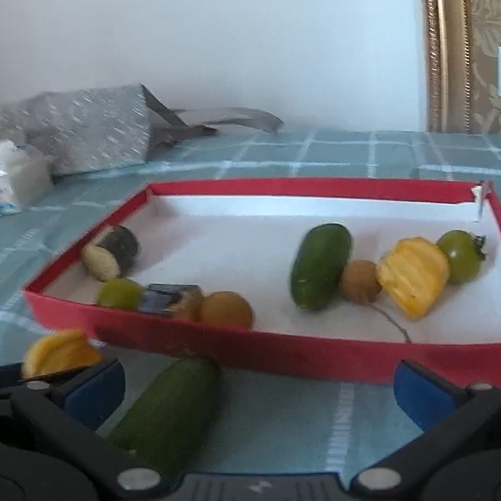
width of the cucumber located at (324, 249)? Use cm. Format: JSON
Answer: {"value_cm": 3.0}
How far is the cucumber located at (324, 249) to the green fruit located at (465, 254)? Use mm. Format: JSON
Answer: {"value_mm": 90}
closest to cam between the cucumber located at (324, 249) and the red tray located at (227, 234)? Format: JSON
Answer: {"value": "cucumber"}
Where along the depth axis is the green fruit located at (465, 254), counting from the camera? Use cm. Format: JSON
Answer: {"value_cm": 23.1}
